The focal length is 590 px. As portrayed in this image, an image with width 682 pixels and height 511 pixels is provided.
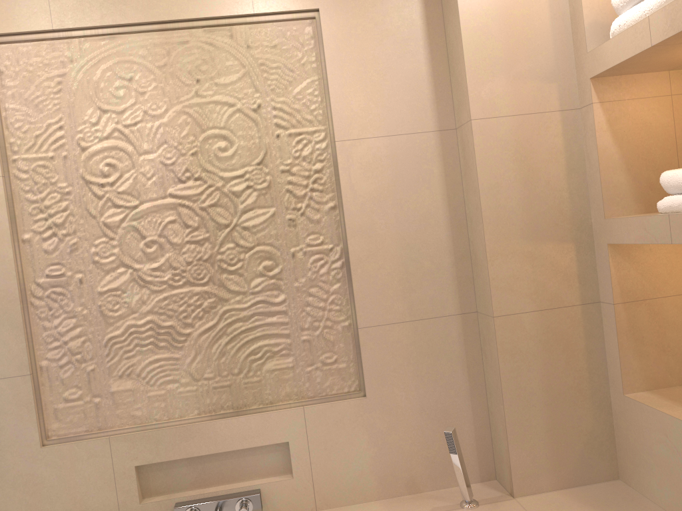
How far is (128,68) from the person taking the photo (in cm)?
193

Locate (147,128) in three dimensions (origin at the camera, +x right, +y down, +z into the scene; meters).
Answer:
(-0.64, -0.42, 1.95)

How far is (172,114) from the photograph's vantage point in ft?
6.41

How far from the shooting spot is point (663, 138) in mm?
1887

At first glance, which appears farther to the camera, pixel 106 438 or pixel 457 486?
pixel 457 486

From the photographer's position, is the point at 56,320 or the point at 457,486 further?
the point at 457,486

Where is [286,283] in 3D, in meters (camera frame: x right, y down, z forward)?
(-0.19, 0.10, 2.01)

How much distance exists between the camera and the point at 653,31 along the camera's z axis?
1538 millimetres

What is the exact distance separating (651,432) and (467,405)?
568 mm

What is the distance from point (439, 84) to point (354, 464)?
1338mm

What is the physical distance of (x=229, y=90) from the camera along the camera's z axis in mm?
1975

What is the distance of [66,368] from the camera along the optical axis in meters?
1.93

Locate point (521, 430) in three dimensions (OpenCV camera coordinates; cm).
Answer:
(59, 57, 193)

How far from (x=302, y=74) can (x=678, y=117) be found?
1.23 metres

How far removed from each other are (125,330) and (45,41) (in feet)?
3.18

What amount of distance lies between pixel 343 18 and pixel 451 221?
778 mm

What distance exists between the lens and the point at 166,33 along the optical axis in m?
1.95

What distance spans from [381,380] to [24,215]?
130cm

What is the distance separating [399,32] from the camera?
2.01 m

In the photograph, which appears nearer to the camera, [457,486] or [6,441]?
[6,441]

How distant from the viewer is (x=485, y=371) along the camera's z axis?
205cm
